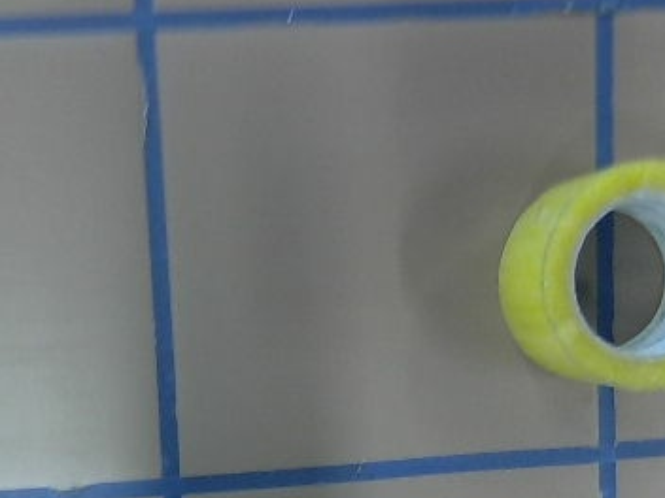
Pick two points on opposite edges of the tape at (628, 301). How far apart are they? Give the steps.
Real size ≈ 10.9 cm
Opposite edges: (628, 163), (628, 389)
Apparent size = 389 − 163 = 226 px
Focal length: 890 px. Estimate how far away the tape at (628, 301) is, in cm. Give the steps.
Depth = focal length × real size / apparent size = 890 × 10.9 / 226 = 42.9 cm
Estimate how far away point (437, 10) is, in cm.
45.4
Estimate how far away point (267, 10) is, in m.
0.448
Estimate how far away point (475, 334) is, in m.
0.474
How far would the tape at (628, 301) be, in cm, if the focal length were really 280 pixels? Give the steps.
Depth = focal length × real size / apparent size = 280 × 10.9 / 226 = 13.5 cm
